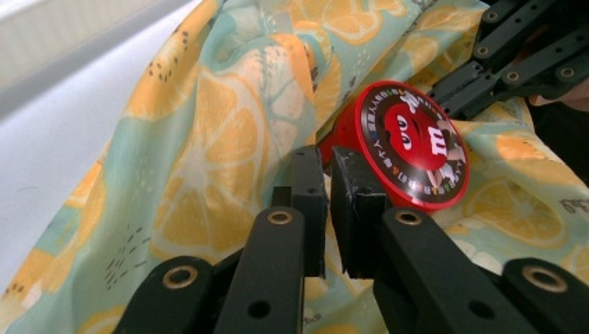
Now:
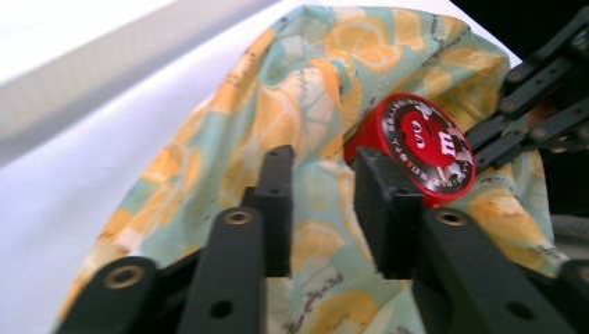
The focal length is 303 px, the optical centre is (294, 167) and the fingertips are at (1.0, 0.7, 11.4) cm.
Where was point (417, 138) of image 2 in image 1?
[403, 137]
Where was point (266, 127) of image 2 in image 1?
[213, 129]
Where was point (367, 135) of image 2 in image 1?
[344, 135]
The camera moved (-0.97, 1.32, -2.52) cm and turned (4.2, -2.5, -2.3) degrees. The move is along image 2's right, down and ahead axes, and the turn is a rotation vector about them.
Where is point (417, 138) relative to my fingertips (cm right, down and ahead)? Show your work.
In image 1: (403, 137)
Lens distortion: small
Without the rotation = (403, 137) rotated by (-4.2, 2.5, 2.3) degrees = (418, 164)
Parallax in y = 164 - 138 = 26 px
Pixels from centre = 164 - 167 = -3 px
Depth = (focal length * move down - pixels from centre * move ahead) / parallax = (303 * 1.32 - (-3) * (-2.52)) / 26 = (399.96 - 7.56) / 26 = 392.4 / 26 = 15.1 cm
Right of the camera = (x - centre x) * depth / focal length = (417 - 294) * 15.1 / 303 = 6.1 cm
Down from the camera = (y - centre y) * depth / focal length = (138 - 167) * 15.1 / 303 = -1.4 cm
From the fingertips = (right, down, depth) - fingertips = (6.1, -1.4, 15.1) - (1.0, 0.7, 11.4) = (5.1, -2.1, 3.7) cm
Between the fingers? no
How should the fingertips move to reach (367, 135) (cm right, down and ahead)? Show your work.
In image 1: (344, 135)
Lens distortion: small
Without the rotation = (344, 135) rotated by (-4.2, 2.5, 2.3) degrees = (358, 159)
Parallax in y = 159 - 135 = 24 px
Pixels from centre = 159 - 167 = -8 px
Depth = (focal length * move down - pixels from centre * move ahead) / parallax = (303 * 1.32 - (-8) * (-2.52)) / 24 = (399.96 - 20.16) / 24 = 379.8 / 24 = 15.8 cm
Right of the camera = (x - centre x) * depth / focal length = (367 - 294) * 15.8 / 303 = 3.8 cm
Down from the camera = (y - centre y) * depth / focal length = (135 - 167) * 15.8 / 303 = -1.7 cm
From the fingertips = (right, down, depth) - fingertips = (3.8, -1.7, 15.8) - (1.0, 0.7, 11.4) = (2.8, -2.4, 4.4) cm
Between the fingers? no
